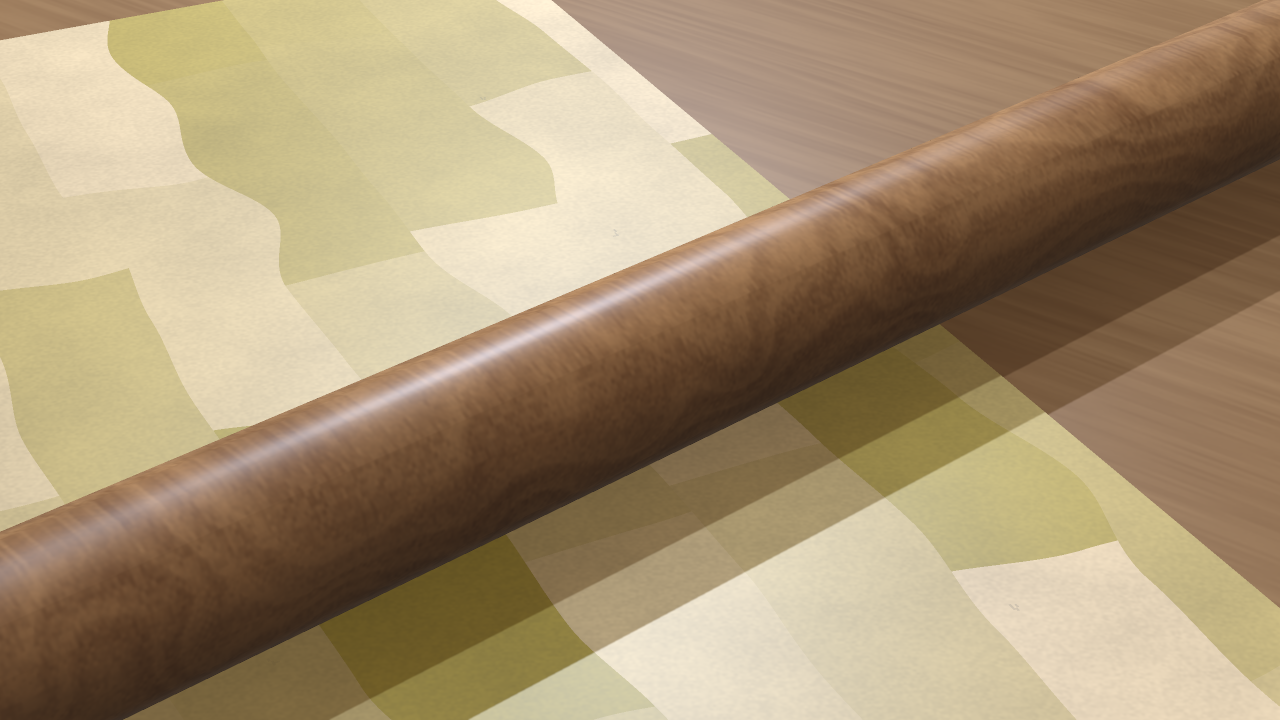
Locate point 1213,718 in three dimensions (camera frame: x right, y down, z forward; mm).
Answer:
(66, 41, 282)

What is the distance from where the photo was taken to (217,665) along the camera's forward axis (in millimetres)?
279

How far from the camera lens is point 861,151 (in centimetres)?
41.0

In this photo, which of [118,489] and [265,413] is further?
[265,413]

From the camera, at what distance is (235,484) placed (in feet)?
0.916

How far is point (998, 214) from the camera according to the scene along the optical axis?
0.347 metres

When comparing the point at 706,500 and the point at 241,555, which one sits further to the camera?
the point at 706,500

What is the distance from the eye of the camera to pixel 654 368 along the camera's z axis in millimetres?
311

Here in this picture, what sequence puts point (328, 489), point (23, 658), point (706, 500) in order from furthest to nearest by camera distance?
point (706, 500), point (328, 489), point (23, 658)

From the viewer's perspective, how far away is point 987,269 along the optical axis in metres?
0.348

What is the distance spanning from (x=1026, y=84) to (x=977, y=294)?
0.094 metres

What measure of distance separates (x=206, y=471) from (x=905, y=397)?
107 millimetres

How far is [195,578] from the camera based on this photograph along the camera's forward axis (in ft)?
0.893

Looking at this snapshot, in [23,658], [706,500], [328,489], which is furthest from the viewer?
[706,500]

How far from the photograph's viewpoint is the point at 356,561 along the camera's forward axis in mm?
285

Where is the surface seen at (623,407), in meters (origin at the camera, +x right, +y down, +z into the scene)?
(-0.002, 0.006, 0.308)

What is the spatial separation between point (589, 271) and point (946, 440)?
0.069 meters

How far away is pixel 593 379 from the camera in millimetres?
306

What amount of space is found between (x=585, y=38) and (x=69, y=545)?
20.5cm

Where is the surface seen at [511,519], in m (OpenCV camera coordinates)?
(-0.016, 0.020, 0.302)

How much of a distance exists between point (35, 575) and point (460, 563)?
6.1 cm

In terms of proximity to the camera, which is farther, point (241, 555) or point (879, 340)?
point (879, 340)

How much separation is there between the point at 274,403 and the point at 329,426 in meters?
0.054
